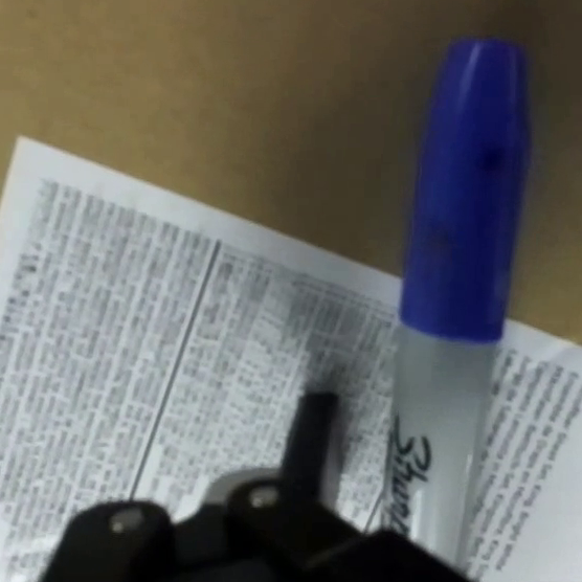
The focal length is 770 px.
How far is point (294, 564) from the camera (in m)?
0.098
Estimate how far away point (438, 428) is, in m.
0.140
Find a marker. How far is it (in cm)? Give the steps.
Position in the image: (474, 150)
Edges: (402, 293), (506, 307)
Apparent size = √((506 - 402)² + (307 - 293)²) = 105 px
Actual size ≈ 1.9 cm
Distance = focal length · actual size / apparent size = 770 · 1.9 / 105 = 13.9 cm
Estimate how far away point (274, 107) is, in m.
0.139
